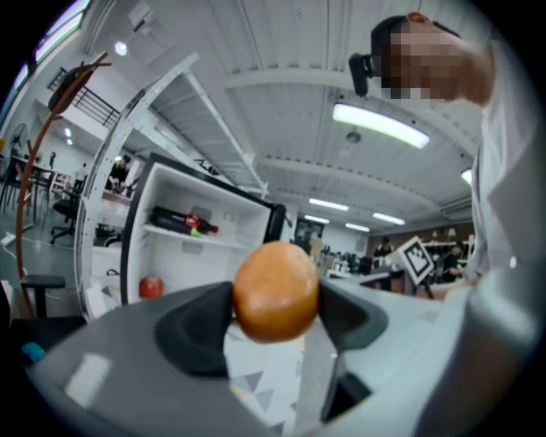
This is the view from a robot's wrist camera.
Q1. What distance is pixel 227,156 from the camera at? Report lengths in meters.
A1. That's 1.294 m.

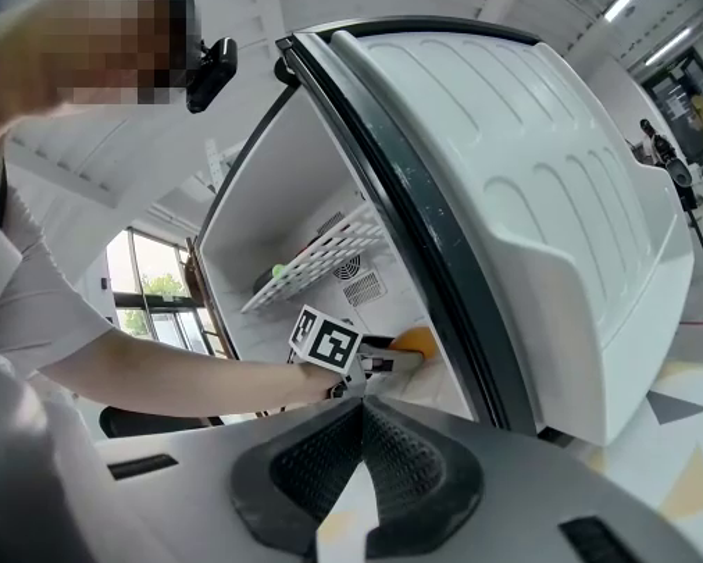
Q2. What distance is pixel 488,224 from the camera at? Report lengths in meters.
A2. That's 0.103 m.

